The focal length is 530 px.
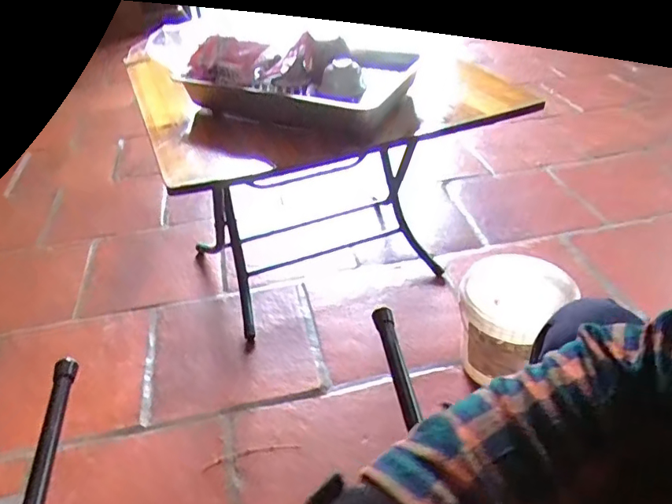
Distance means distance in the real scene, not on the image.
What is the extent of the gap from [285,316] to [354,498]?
967mm

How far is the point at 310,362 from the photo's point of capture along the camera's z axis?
1.08 meters

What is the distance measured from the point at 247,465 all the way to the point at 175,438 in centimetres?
15.3

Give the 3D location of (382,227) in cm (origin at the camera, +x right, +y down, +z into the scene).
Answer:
(13.4, -7.1, 150.5)

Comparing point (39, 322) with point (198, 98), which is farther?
point (39, 322)

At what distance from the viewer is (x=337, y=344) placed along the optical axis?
3.633ft

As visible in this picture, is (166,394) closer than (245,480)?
No

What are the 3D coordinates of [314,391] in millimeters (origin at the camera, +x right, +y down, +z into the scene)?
(-42, 272, 1021)

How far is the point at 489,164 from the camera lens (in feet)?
5.86

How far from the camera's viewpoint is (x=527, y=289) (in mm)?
1057

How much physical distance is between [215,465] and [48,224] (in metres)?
1.07

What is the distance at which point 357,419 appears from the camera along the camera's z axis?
970 mm

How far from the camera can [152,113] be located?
91.8 cm

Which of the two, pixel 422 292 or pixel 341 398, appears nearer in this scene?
pixel 341 398

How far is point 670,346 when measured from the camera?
9.34 inches

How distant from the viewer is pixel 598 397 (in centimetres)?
23.6

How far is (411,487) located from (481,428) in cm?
4.4

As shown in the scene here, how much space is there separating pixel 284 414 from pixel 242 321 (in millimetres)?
243

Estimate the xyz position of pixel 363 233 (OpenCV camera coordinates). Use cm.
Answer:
(8.1, -5.4, 153.0)

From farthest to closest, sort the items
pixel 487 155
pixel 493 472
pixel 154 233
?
pixel 487 155 > pixel 154 233 > pixel 493 472

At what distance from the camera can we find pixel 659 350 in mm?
235

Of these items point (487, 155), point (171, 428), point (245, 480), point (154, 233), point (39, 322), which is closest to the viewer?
point (245, 480)

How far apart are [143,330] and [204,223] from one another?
16.10 inches
